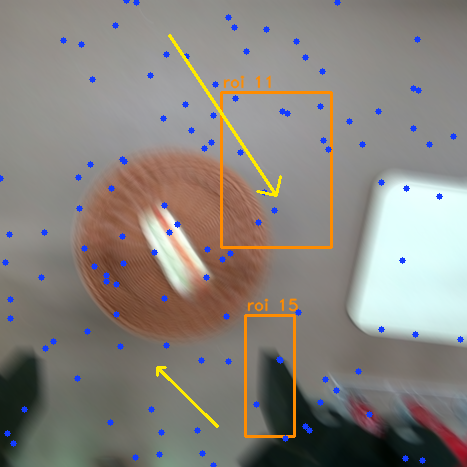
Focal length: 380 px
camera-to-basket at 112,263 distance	0.619 m.
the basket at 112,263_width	0.290 m.
